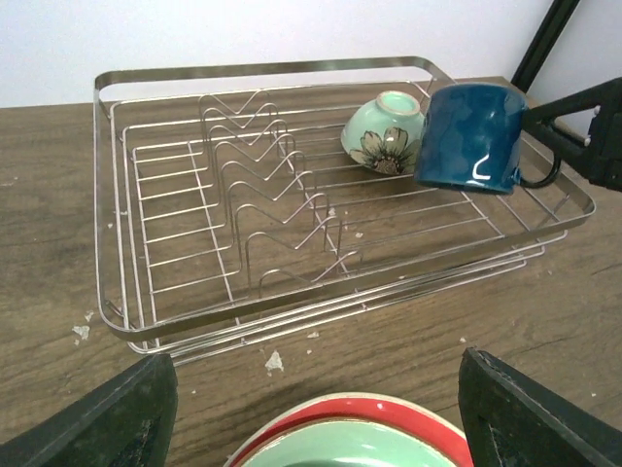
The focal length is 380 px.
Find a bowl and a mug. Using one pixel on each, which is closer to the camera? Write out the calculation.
Bowl: pixel (381, 136), depth ≈ 45.1 cm
Mug: pixel (469, 153), depth ≈ 31.0 cm
Depths: 31.0 < 45.1
Answer: mug
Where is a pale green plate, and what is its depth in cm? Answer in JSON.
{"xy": [333, 443], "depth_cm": 23.8}
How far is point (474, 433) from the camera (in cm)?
8.6
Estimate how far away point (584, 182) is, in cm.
55.5
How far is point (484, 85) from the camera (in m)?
0.305
